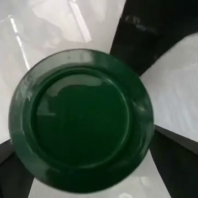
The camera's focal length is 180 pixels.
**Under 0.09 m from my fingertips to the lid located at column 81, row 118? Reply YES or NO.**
YES

